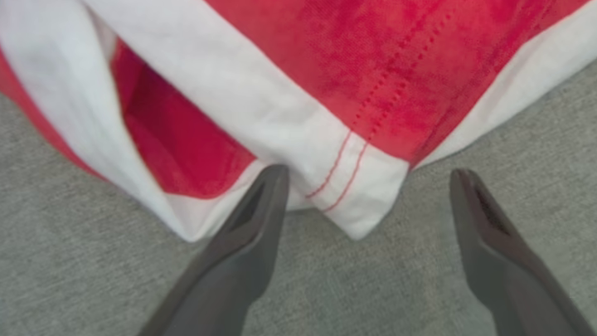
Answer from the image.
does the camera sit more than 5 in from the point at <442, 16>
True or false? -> false
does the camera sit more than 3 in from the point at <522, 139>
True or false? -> true
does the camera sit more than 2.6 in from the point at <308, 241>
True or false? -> true
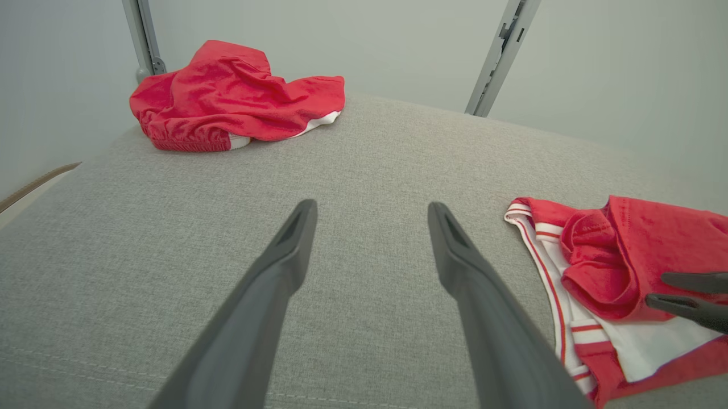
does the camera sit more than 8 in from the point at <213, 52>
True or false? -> true
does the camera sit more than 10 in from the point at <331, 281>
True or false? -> false
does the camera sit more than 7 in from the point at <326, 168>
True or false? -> true
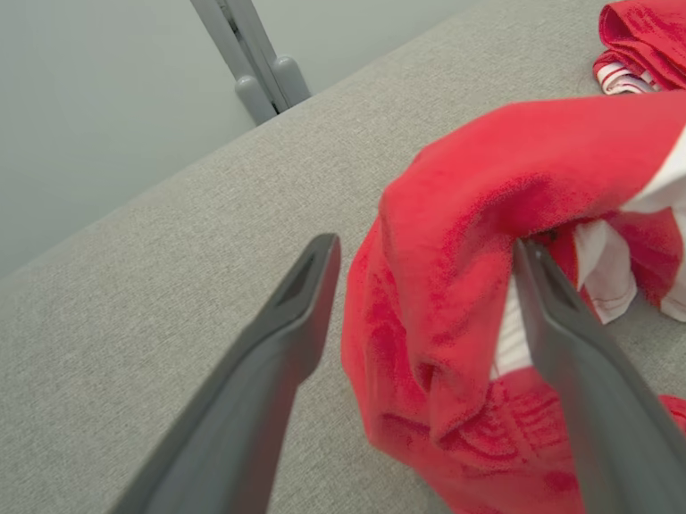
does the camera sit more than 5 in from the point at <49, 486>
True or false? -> true
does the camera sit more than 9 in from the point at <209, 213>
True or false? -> true
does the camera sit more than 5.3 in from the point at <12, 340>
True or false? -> true
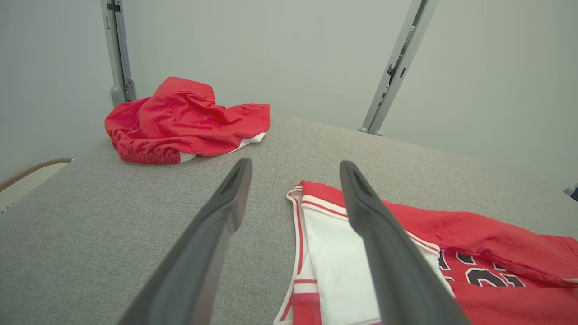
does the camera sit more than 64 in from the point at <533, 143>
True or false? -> false
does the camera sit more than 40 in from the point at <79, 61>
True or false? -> false
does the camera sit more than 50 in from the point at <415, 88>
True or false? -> false
